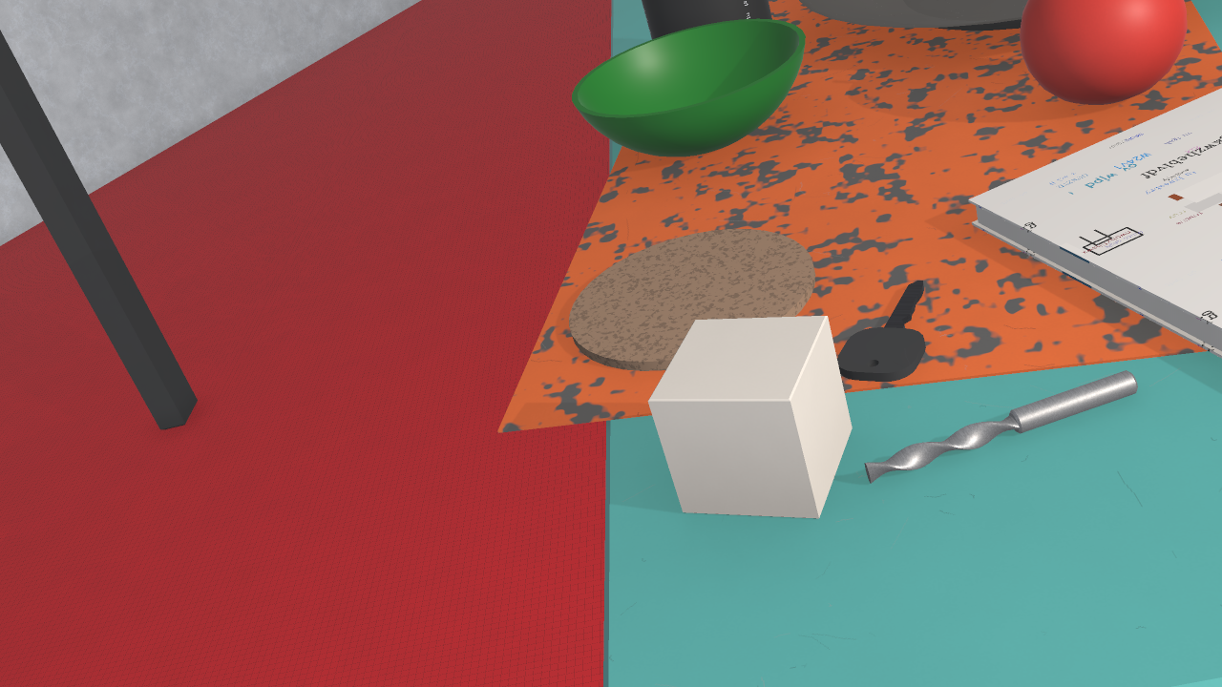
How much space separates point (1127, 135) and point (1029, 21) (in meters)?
0.070

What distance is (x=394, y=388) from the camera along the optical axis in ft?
6.174

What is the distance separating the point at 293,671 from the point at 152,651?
220mm

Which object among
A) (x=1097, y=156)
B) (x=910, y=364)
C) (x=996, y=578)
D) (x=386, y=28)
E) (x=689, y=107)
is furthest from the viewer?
(x=386, y=28)

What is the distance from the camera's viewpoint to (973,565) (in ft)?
1.058

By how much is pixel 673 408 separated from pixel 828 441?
0.158 feet

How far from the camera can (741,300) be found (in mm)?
461

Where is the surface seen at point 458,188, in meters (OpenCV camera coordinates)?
(-0.306, -0.312, 2.516)

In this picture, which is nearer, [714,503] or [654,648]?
[654,648]

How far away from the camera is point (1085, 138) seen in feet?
1.653

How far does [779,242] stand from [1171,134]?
5.89 inches

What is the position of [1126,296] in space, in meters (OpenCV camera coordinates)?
(0.164, -0.015, 0.399)

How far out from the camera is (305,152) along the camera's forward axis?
2997 millimetres

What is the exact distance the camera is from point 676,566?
1.161 feet

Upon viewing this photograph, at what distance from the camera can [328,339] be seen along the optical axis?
209.0cm

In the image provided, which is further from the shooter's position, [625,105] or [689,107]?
[625,105]

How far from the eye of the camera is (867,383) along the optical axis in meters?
0.402
